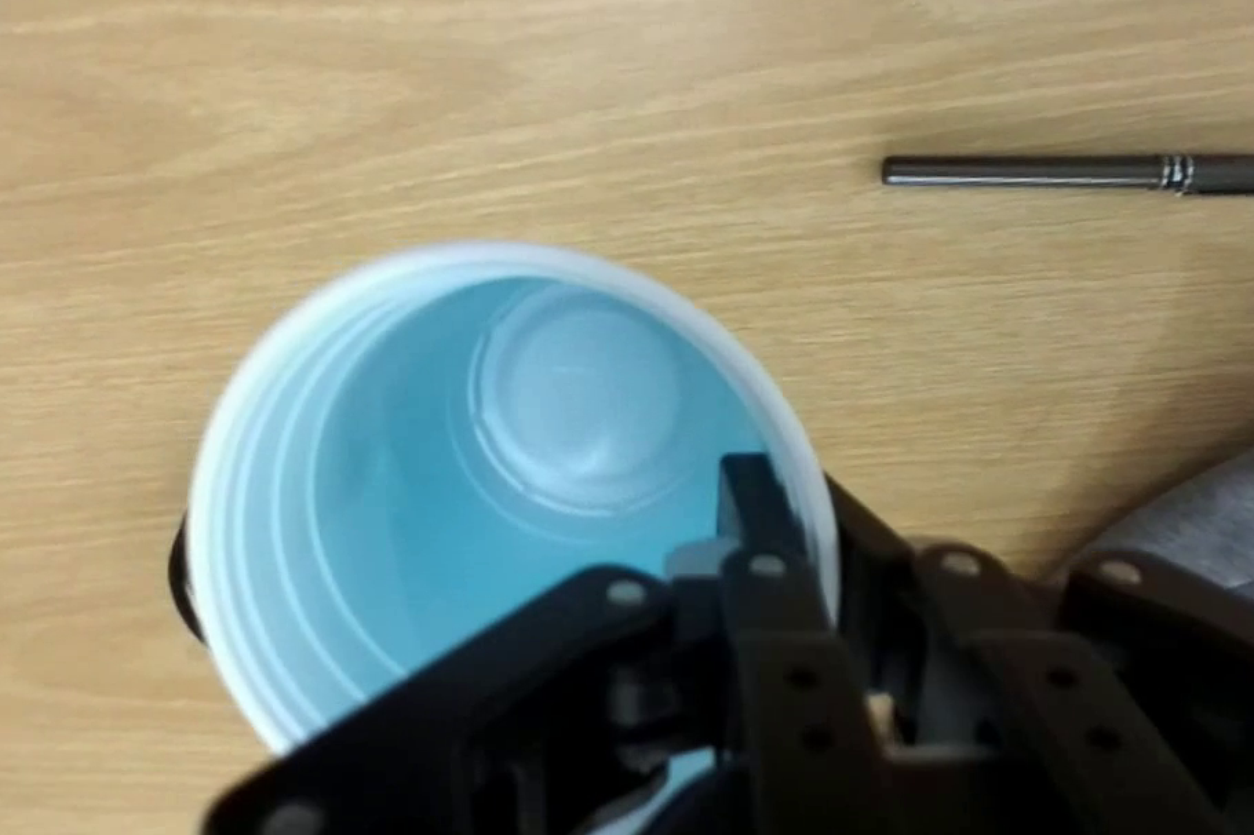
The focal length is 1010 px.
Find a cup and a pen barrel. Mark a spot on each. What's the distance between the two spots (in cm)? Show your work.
Cup: pixel (503, 503), depth ≈ 22.0 cm
Pen barrel: pixel (1019, 170), depth ≈ 32.2 cm
Offset in the image plane ≈ 18.3 cm
Depth offset = 32.2 − 22.0 = 10.2 cm
Total distance = √(offset in the image plane² + depth offset²) = √(18.3² + 10.2²) = 21.0 cm
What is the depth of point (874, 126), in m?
0.330
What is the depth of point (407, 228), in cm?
35.7
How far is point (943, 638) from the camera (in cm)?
10.7
